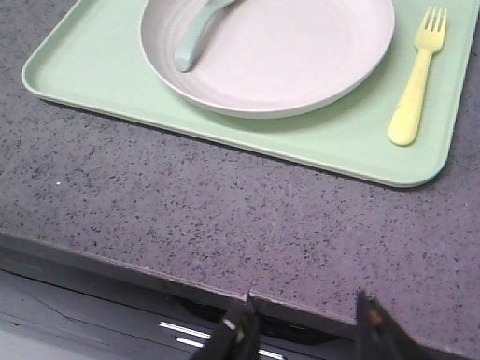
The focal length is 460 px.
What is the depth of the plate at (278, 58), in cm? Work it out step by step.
Physical size ≈ 19.6 cm
Edges: (147, 59), (381, 59)
Size in pixels = 381 − 147 = 234 px
Depth = focal length × physical size ÷ size in pixels = 460 × 19.6 ÷ 234 = 38.5 cm
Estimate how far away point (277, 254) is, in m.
0.331
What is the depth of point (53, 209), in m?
0.357
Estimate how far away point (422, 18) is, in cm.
44.3
